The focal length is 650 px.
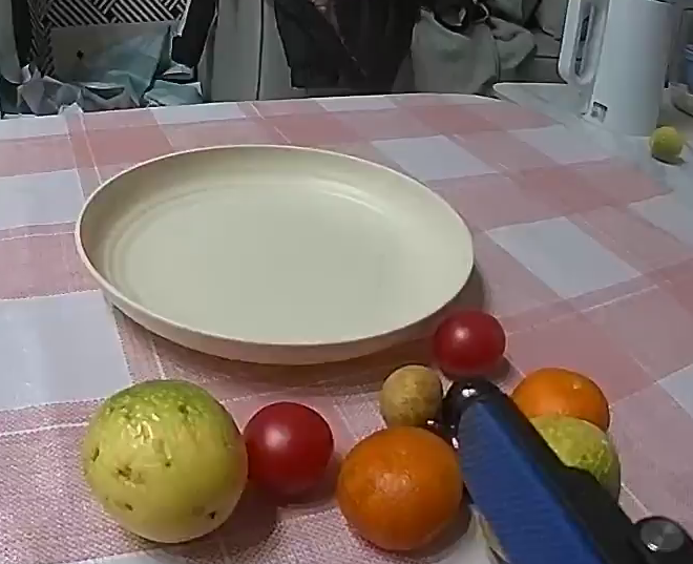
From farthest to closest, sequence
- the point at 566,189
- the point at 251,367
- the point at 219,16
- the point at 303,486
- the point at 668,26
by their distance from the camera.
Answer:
the point at 219,16
the point at 668,26
the point at 566,189
the point at 251,367
the point at 303,486

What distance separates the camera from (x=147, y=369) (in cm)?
29.7

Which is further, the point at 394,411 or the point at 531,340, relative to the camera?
the point at 531,340

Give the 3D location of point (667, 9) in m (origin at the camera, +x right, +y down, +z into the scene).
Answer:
(0.599, -0.446, 0.977)

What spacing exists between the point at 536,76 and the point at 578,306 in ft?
4.649

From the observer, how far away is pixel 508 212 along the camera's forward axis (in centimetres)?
48.9

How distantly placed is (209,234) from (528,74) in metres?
1.449

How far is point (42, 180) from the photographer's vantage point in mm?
448

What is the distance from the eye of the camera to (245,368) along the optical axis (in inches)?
12.10

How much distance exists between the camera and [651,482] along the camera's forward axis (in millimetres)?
243

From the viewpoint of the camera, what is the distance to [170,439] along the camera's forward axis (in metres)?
0.197

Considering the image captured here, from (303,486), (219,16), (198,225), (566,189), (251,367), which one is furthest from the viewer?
(219,16)

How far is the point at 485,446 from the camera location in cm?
11.0

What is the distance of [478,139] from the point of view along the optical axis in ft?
2.059

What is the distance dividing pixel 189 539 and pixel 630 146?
1.038m

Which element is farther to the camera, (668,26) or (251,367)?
(668,26)

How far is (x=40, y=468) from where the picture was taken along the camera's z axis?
23.3 cm

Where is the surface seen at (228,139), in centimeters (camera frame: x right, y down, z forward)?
(-10.3, -12.7, 55.7)

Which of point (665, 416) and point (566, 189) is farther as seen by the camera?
point (566, 189)

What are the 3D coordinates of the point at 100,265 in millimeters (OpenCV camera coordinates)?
(-136, -8, 342)

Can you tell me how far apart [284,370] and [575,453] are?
0.148m

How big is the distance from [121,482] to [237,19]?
1448 mm

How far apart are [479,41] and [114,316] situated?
4.609ft
